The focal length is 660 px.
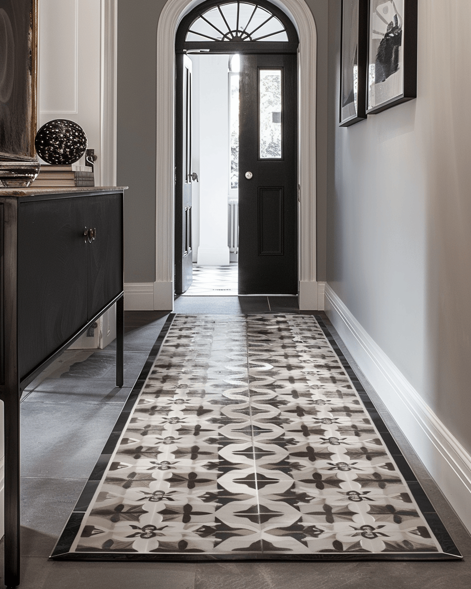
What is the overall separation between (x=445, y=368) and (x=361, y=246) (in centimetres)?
171

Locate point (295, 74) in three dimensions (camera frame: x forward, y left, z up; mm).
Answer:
(5898, -538, 1970)

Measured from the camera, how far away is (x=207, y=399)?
308 centimetres

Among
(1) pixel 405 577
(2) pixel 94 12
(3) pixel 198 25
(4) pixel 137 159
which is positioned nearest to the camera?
(1) pixel 405 577

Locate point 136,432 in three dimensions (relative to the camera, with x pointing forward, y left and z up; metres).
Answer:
(2.63, 0.39, -0.55)

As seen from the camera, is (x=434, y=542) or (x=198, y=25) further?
(x=198, y=25)

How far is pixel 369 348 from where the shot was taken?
3451 mm

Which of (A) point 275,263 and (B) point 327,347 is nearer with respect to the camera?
(B) point 327,347

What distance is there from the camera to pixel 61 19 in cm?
390

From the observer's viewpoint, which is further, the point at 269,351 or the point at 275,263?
the point at 275,263

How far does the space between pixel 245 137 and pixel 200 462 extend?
4282 mm

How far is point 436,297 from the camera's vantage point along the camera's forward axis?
2291 millimetres

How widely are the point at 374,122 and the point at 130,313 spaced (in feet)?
9.06

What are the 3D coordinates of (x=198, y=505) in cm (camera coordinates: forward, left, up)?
(200, 11, -64)

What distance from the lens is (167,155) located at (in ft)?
17.9

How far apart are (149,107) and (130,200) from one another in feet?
2.57

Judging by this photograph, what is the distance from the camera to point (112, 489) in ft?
6.93

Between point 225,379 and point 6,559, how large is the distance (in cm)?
190

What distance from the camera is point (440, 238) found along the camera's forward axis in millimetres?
2240

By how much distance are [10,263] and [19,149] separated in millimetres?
1284

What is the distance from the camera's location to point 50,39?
3900mm

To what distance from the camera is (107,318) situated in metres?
4.18

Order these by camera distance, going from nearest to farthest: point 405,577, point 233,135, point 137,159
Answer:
point 405,577 → point 137,159 → point 233,135
